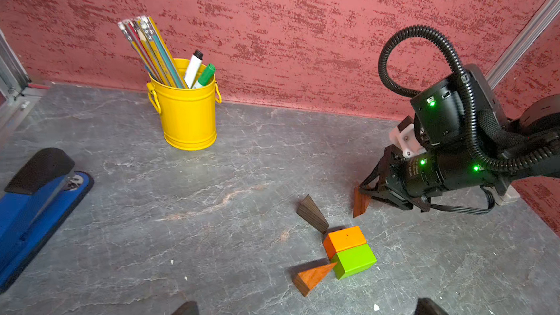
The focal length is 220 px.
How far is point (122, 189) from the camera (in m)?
0.33
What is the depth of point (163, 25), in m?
0.42
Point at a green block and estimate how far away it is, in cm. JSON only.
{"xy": [354, 260], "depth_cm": 33.0}
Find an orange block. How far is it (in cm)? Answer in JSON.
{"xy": [343, 239], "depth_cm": 34.7}
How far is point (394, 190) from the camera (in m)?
0.32
